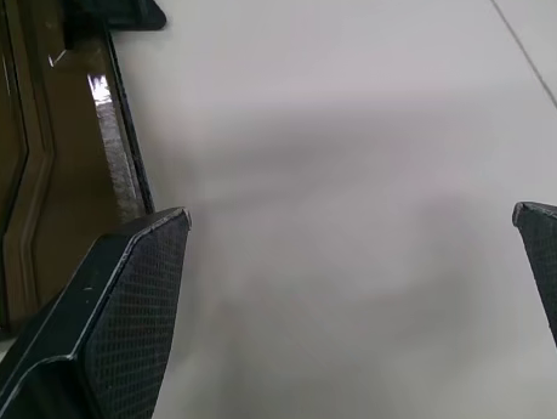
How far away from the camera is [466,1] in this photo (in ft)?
0.622

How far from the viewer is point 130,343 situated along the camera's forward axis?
0.071 m

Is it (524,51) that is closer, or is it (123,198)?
(123,198)

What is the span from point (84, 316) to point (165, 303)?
0.085ft

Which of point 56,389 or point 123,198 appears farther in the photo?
point 123,198

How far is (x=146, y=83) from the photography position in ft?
0.447

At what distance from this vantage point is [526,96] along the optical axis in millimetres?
176

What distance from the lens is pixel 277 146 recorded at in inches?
5.58

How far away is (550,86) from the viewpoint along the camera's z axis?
178mm

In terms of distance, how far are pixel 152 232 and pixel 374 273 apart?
7.0 centimetres

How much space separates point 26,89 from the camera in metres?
0.118

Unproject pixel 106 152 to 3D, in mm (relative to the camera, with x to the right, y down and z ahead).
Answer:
(-42, -14, 118)

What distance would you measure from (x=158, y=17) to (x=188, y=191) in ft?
0.193

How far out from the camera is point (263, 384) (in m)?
0.112

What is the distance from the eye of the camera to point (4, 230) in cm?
10.2

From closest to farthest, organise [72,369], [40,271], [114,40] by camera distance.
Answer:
[72,369] < [40,271] < [114,40]

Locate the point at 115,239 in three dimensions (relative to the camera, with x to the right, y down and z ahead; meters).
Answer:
(-0.026, 0.005, 0.077)

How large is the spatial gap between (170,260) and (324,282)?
0.165 feet

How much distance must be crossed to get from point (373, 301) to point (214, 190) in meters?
0.052

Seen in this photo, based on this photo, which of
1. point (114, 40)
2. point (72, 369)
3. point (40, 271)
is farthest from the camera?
point (114, 40)

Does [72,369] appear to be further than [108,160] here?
No

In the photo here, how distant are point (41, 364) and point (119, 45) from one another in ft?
0.346

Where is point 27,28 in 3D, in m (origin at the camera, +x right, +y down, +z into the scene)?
(-0.066, -0.048, 0.125)
